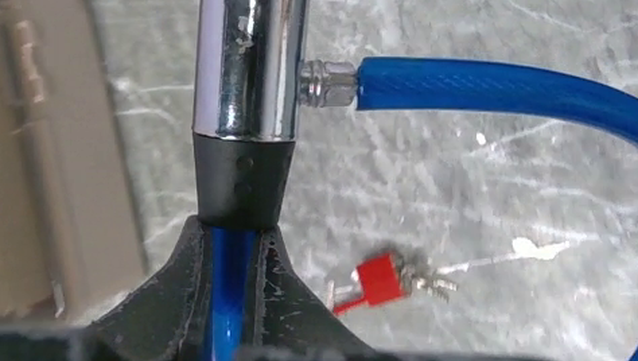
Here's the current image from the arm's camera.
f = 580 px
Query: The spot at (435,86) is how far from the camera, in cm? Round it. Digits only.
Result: 14
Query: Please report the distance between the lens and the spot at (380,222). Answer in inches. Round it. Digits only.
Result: 18
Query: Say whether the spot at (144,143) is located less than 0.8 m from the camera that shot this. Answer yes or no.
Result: yes
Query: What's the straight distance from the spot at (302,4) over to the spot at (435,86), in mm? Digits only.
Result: 36
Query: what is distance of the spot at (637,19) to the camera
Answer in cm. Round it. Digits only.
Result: 38
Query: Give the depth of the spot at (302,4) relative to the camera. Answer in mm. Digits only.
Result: 126
